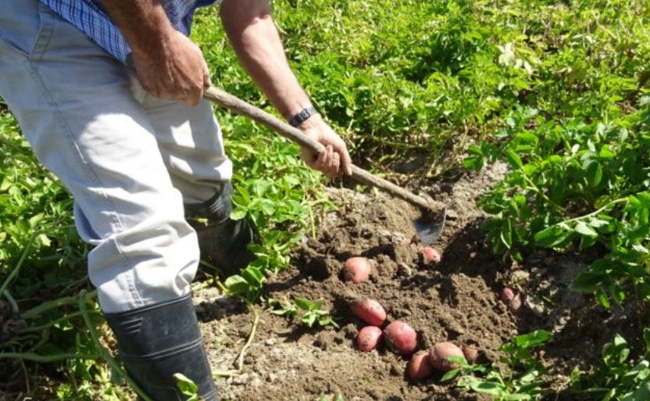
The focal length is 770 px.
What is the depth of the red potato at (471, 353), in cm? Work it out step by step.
Edge pixels: (470, 344), (470, 362)
True size ≈ 6.1 cm
Size in the image = 362 - 344 = 18 px
Depth = focal length · true size / size in the image = 770 · 6.1 / 18 = 260.9 cm
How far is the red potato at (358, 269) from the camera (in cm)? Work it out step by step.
Edge pixels: (341, 269), (371, 269)
True size ≈ 11.7 cm
Size in the image = 371 - 341 = 30 px
Depth = focal length · true size / size in the image = 770 · 11.7 / 30 = 300.3 cm
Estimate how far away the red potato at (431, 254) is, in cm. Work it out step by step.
Edge pixels: (421, 254), (441, 254)
True size ≈ 7.7 cm
Size in the image = 441 - 421 = 20 px
Depth = focal length · true size / size in the image = 770 · 7.7 / 20 = 296.4 cm
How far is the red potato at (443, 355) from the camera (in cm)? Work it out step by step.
Edge pixels: (429, 357), (465, 357)
True size ≈ 11.8 cm
Size in the image = 465 - 429 = 36 px
Depth = focal length · true size / size in the image = 770 · 11.8 / 36 = 252.4 cm
